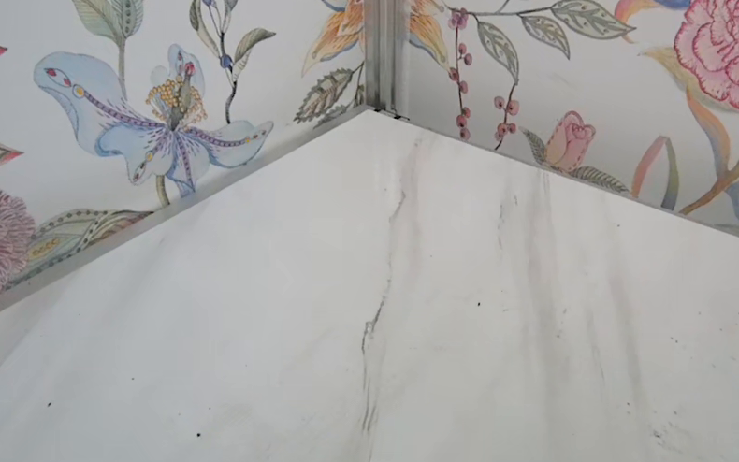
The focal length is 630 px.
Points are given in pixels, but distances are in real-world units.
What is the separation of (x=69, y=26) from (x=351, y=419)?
0.34 metres

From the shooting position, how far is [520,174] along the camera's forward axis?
0.63m

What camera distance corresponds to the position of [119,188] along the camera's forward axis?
1.911 feet

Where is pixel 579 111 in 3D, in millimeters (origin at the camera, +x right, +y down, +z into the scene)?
(237, -124, 677)

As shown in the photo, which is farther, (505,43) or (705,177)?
(505,43)

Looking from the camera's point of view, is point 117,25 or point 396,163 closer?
point 117,25

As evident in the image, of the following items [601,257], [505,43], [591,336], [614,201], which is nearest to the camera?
[591,336]

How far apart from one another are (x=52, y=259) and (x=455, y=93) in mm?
451

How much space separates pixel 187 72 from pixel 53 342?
0.25m

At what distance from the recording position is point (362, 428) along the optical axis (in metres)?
0.39

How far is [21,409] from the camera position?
1.351 feet

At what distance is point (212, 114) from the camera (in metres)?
0.64

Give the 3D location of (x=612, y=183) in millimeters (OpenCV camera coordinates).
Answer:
(280, -51, 685)

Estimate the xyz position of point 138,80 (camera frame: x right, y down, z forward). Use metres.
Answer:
(-0.181, -0.114, 0.567)

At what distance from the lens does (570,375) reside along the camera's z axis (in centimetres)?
41.2

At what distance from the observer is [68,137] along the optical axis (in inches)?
21.01

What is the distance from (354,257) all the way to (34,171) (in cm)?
24.0

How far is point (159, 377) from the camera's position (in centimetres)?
42.7

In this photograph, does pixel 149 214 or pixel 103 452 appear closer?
pixel 103 452

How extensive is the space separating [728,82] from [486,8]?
27.0 centimetres

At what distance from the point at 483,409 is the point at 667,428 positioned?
0.12 m

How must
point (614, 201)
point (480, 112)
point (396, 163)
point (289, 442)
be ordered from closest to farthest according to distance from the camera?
point (289, 442) → point (614, 201) → point (396, 163) → point (480, 112)

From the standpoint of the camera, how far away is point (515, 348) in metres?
0.44
